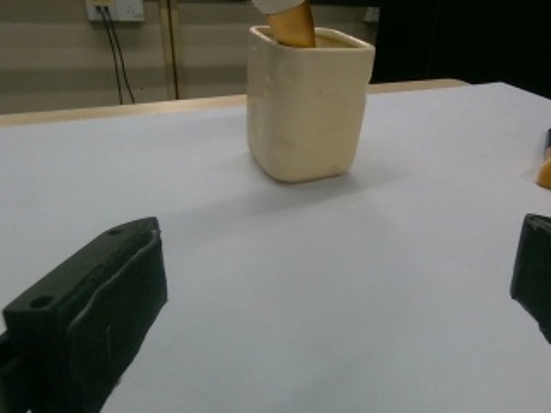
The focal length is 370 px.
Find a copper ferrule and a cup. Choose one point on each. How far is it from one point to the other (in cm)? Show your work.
Copper ferrule: at (291, 23), depth ≈ 24.1 cm
Cup: at (307, 81), depth ≈ 26.2 cm
Gap across the image ≈ 3.3 cm
Depth gap = 26.2 - 24.1 = 2.1 cm
Total distance = √(gap across the image² + depth gap²) = √(3.3² + 2.1²) = 3.9 cm
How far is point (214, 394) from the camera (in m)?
0.16
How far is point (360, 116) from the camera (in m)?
0.30
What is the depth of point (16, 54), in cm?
112.8
